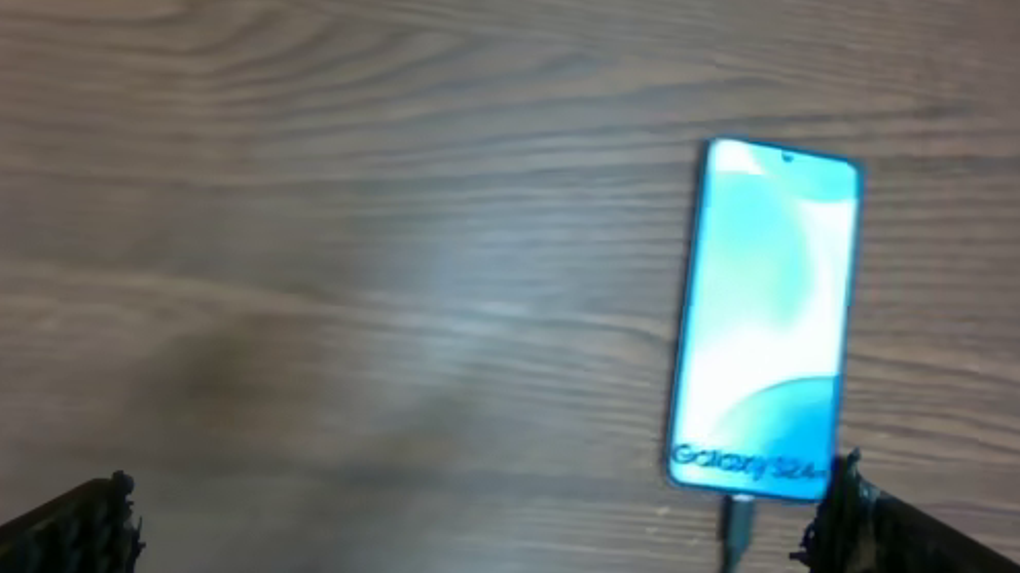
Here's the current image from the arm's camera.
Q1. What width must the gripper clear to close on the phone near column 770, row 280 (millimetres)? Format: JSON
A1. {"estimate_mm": 76}

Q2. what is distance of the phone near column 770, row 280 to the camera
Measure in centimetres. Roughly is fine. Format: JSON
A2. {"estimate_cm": 30}

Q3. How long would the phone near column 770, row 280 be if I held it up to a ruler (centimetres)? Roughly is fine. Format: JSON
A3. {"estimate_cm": 16}

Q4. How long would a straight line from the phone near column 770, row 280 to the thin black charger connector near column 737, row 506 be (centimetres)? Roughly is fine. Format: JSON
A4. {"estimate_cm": 10}

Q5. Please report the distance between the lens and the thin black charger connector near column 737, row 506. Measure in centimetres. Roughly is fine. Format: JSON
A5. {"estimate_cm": 29}

